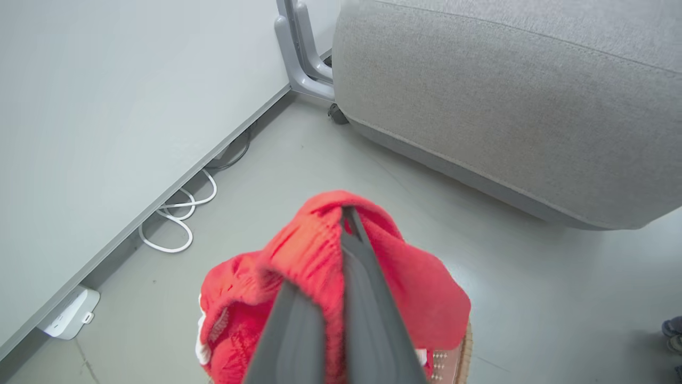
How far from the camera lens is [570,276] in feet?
1.409

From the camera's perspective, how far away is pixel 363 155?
2.100 ft

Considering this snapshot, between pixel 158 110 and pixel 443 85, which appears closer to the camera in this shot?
pixel 443 85

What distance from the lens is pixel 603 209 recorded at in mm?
332

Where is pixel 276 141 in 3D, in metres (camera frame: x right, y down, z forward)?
(-0.171, -0.117, 0.702)

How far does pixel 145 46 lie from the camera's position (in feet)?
1.312

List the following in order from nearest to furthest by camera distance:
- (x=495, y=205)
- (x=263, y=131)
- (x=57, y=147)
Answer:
(x=57, y=147) < (x=495, y=205) < (x=263, y=131)

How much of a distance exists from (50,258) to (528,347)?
776mm

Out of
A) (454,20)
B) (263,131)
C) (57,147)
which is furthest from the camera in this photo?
(263,131)

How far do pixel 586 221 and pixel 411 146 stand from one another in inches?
11.25

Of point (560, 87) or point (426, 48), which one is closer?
point (560, 87)

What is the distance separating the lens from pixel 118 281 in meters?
0.518

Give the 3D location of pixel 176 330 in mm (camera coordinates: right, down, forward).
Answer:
(-293, 261, 454)

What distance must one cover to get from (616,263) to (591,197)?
0.217 meters

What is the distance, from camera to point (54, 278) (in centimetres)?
41.8

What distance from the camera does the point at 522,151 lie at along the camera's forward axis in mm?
354

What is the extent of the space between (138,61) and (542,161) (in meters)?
0.616

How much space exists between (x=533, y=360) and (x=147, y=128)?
73.2 centimetres

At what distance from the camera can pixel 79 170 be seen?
394 mm

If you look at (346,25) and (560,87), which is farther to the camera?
(346,25)

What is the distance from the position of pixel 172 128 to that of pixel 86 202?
187mm

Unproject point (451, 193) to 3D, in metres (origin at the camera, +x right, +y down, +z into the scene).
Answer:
(0.234, 0.020, 0.551)

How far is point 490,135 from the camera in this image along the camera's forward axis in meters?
0.367
